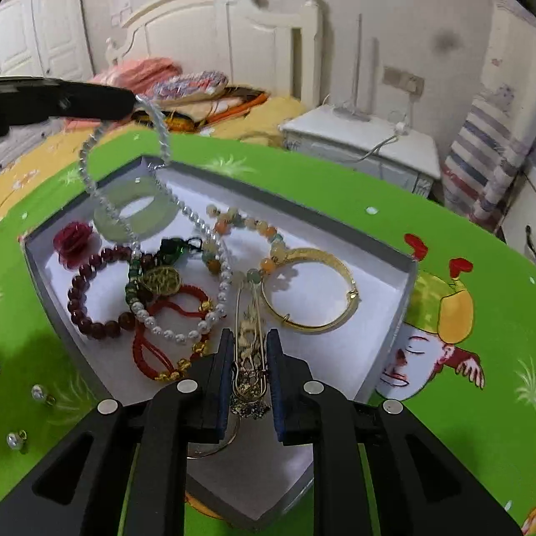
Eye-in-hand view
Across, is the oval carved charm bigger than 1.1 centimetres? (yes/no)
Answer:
Yes.
